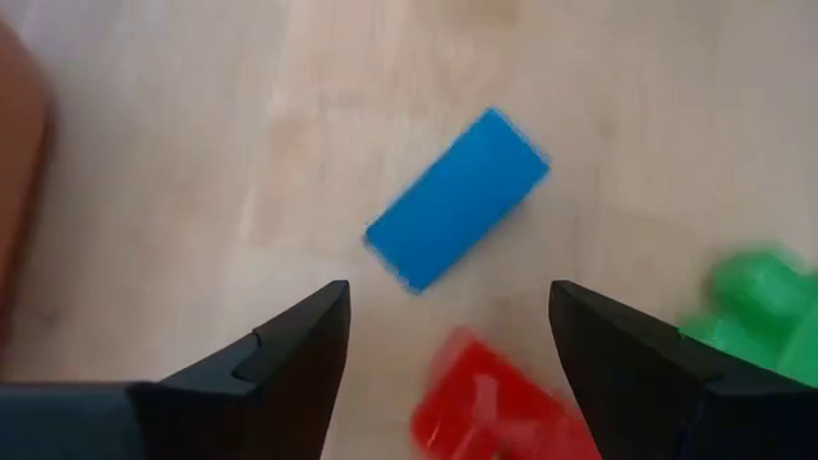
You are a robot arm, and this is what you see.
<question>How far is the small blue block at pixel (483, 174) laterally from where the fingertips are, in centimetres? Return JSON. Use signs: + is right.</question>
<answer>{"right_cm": 1.3}</answer>
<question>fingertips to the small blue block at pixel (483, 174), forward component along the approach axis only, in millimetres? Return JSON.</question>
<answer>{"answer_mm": 40}</answer>
